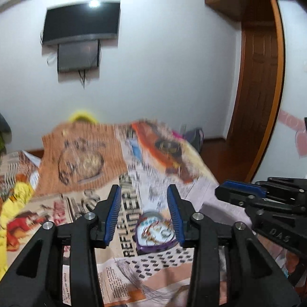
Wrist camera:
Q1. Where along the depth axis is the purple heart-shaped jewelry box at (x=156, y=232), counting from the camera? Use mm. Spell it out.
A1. Two hundred seventy-five millimetres

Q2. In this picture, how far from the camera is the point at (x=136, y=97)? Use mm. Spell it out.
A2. One thousand four hundred eighteen millimetres

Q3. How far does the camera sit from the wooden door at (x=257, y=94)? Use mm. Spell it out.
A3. One thousand four hundred thirty-two millimetres

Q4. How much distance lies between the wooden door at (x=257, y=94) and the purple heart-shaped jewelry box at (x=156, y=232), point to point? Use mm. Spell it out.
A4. Two thousand twenty-six millimetres

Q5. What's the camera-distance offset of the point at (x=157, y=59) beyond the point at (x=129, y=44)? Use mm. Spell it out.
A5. One hundred sixty-seven millimetres

